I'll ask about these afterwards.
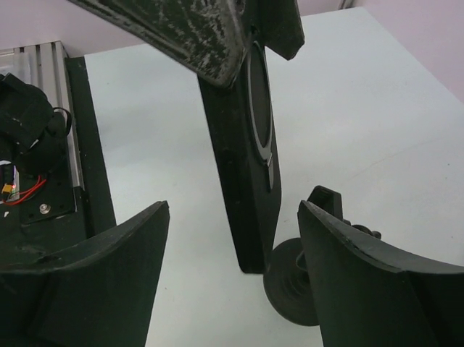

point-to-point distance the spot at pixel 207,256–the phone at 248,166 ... 0.320 m
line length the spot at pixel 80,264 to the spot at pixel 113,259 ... 0.016 m
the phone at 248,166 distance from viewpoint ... 0.098 m
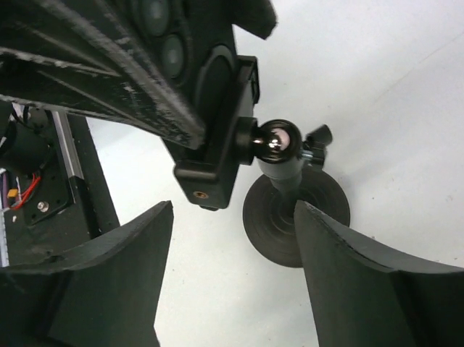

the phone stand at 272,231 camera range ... 0.303 m
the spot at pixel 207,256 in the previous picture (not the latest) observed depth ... 0.394 m
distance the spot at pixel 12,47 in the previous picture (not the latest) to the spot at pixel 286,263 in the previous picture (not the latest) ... 0.686 m
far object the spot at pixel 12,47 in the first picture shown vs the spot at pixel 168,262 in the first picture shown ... the spot at pixel 12,47 in the first picture shown
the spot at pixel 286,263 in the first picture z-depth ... 0.380 m
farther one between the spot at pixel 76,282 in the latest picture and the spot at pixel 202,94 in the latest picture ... the spot at pixel 202,94 in the latest picture
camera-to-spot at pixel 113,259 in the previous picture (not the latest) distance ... 0.085 m
